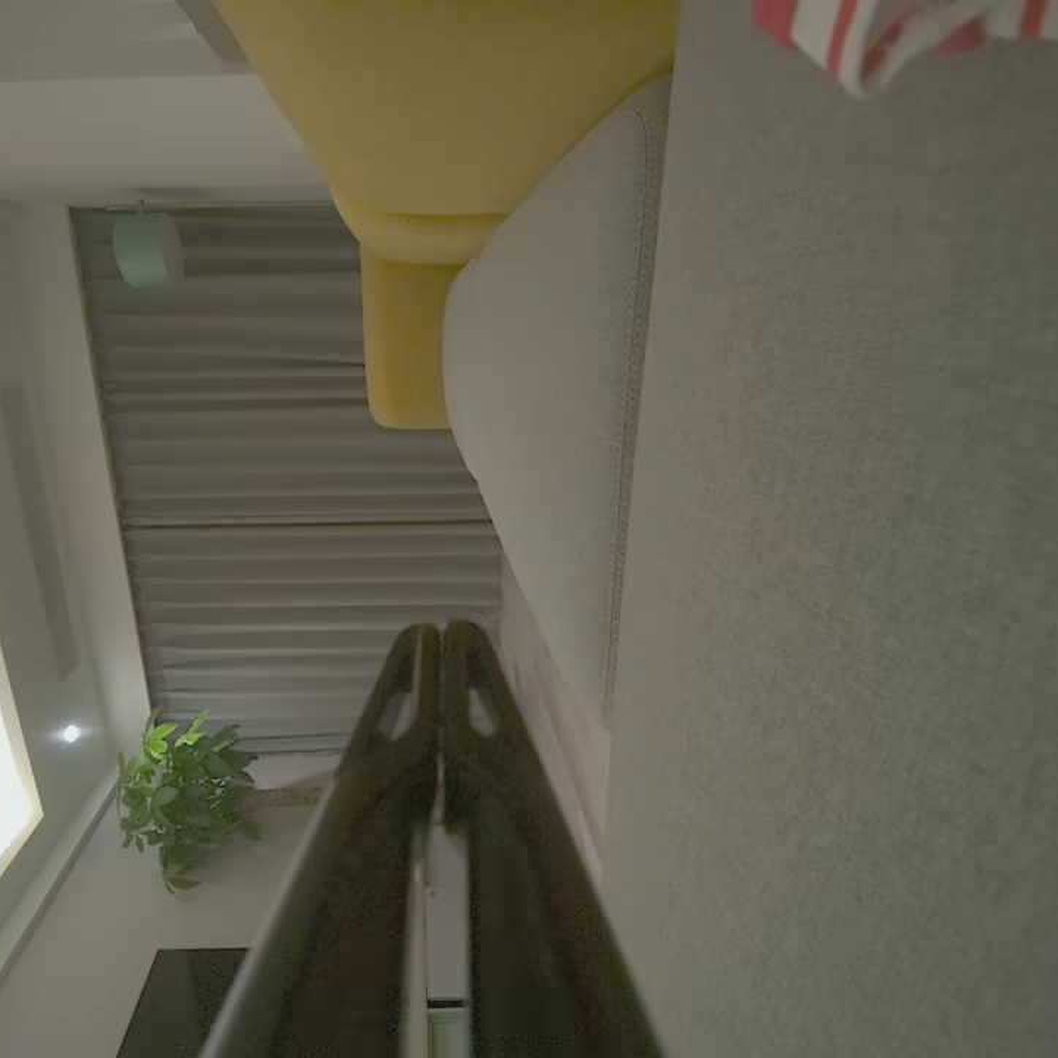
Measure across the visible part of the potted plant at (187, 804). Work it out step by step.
Physical span: about 73.2 cm
Edge pixels: (185, 731), (191, 887)
Span in pixels = sqrt((191 - 185)^2 + (887 - 731)^2) = 156 px
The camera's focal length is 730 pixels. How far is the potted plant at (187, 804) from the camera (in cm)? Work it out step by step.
Depth = focal length * physical span / span in pixels = 730 * 73.2 / 156 = 342.5 cm
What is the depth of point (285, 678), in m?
4.225
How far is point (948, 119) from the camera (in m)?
0.157
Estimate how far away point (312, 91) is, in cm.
67.7
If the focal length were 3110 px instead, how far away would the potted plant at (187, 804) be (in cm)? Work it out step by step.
Depth = focal length * physical span / span in pixels = 3110 * 73.2 / 156 = 1459.3 cm
